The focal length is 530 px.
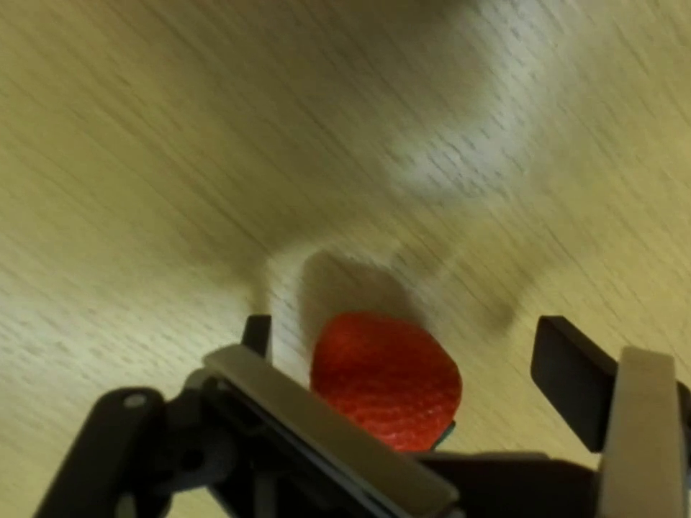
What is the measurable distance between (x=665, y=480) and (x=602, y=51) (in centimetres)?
11.6

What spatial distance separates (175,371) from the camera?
170 mm

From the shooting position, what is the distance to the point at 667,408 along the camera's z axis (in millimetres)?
98

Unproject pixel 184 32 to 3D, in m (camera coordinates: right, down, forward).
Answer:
(-0.042, -0.059, 0.134)

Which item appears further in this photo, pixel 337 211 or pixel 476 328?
pixel 476 328

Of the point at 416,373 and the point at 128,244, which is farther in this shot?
the point at 128,244

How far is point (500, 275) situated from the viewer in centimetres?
17.2

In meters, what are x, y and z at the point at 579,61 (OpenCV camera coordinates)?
(0.064, -0.054, 0.150)

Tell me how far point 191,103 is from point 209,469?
9.7cm

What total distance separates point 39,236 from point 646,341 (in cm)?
20.0

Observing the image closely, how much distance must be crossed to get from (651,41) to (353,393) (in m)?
0.125

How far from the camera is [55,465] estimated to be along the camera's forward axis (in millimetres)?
179

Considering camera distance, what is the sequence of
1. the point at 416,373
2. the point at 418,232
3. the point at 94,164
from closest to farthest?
the point at 416,373 < the point at 94,164 < the point at 418,232

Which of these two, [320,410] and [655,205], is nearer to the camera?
[320,410]

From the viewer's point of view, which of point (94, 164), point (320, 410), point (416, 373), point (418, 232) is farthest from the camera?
point (418, 232)

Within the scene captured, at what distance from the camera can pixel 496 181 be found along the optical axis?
0.527ft

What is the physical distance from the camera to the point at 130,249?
0.153 m

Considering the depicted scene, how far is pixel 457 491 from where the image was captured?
0.247ft

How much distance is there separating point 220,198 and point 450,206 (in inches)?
2.70

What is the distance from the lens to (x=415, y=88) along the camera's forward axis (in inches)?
5.79

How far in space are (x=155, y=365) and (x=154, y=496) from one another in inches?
3.87

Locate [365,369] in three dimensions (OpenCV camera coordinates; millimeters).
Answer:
(5, 26, 127)

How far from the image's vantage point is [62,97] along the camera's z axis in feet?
0.446
